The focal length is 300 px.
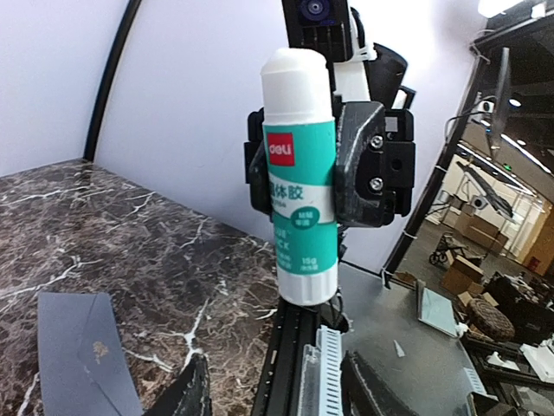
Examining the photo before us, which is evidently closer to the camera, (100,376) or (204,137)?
(100,376)

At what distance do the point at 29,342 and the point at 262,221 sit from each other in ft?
2.169

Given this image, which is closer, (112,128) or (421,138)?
(421,138)

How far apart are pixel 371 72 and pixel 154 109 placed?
757mm

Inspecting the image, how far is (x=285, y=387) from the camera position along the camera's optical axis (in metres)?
0.071

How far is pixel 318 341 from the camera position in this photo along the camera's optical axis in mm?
470

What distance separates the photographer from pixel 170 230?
0.634 m

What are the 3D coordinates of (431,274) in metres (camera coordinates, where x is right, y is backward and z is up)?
(2.003, -3.254, -0.802)

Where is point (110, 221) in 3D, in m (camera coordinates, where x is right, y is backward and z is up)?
(-0.335, -0.564, -0.025)

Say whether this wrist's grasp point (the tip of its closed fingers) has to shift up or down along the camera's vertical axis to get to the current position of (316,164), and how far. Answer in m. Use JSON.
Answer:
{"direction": "up", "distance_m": 0.067}

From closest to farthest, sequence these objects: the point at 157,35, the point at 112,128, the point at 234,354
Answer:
the point at 234,354 < the point at 157,35 < the point at 112,128

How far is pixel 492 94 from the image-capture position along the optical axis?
23.33 inches

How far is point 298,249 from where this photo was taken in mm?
95

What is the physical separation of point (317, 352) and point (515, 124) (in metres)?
4.852

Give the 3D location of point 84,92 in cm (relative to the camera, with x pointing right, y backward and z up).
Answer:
(-55.8, -72.8, 35.2)

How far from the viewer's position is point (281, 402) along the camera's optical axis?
0.211 feet

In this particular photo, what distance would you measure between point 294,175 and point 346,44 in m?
0.099

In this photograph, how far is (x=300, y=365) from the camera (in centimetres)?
40.5

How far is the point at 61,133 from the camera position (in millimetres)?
703

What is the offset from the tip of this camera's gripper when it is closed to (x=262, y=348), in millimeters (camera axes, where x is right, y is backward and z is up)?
(-13, -323, -156)

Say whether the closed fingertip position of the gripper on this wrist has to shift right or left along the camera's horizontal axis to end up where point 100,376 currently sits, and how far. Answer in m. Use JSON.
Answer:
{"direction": "left", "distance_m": 0.193}

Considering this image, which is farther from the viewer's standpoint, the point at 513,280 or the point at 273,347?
the point at 513,280

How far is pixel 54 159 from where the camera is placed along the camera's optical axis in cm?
71.5

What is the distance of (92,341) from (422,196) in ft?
2.624

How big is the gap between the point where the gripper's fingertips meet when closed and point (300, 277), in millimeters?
33

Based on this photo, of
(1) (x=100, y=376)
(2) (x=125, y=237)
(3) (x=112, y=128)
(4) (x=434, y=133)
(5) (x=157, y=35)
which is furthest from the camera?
(3) (x=112, y=128)

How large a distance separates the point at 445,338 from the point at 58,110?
46.85 inches
